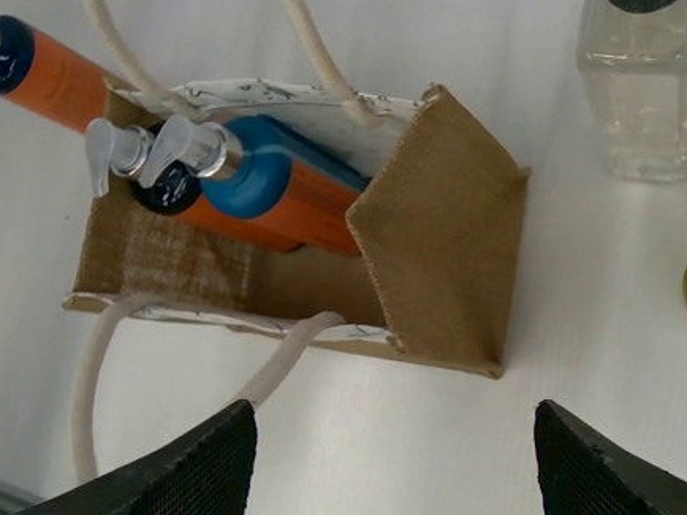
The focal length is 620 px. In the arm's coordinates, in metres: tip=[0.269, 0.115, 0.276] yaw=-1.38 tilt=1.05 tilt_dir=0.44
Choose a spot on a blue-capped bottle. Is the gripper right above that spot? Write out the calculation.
Blue-capped bottle: pixel (261, 175)
Where the gripper would land: (562, 405)
Gap right in the image ≈ -0.133 m
Gap up in the image ≈ 0.120 m
Image right, in the arm's axes = (cos(yaw), sin(yaw)) = (cos(-1.38), sin(-1.38)) = (0.190, -0.982)
Image up, in the arm's axes = (-sin(yaw), cos(yaw)) = (0.982, 0.190)
Move = gap right × image right + gap up × image up = -0.133 × (0.190, -0.982) + 0.120 × (0.982, 0.190) = (0.093, 0.153) m
Target = tip + move = (0.269, 0.115) + (0.093, 0.153) = (0.362, 0.268) m
Length of the move = √(0.093² + 0.153²) = 0.179 m
Lined up (within 0.02 m)? 0.179 ≥ 0.02, so no
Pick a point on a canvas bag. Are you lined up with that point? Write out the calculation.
Canvas bag: pixel (425, 298)
Where the gripper would land: (562, 405)
Gap right in the image ≈ -0.053 m
Gap up in the image ≈ 0.054 m
Image right, in the arm's axes = (cos(yaw), sin(yaw)) = (cos(-1.38), sin(-1.38)) = (0.190, -0.982)
Image up, in the arm's axes = (-sin(yaw), cos(yaw)) = (0.982, 0.190)
Move = gap right × image right + gap up × image up = -0.053 × (0.190, -0.982) + 0.054 × (0.982, 0.190) = (0.043, 0.062) m
Target = tip + move = (0.269, 0.115) + (0.043, 0.062) = (0.312, 0.177) m
Length of the move = √(0.043² + 0.062²) = 0.075 m
Lined up (within 0.02 m)? 0.075 ≥ 0.02, so no
